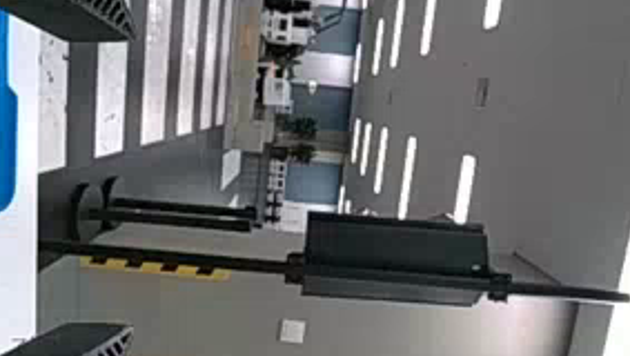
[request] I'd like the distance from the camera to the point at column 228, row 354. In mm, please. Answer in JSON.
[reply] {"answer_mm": 2576}
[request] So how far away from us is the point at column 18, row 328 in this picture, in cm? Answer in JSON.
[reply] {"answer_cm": 65.1}
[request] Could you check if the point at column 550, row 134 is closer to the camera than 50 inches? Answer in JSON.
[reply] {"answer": false}
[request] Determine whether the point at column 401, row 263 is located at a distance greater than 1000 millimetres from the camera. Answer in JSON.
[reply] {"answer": true}
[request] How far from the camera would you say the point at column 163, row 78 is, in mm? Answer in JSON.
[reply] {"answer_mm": 3672}
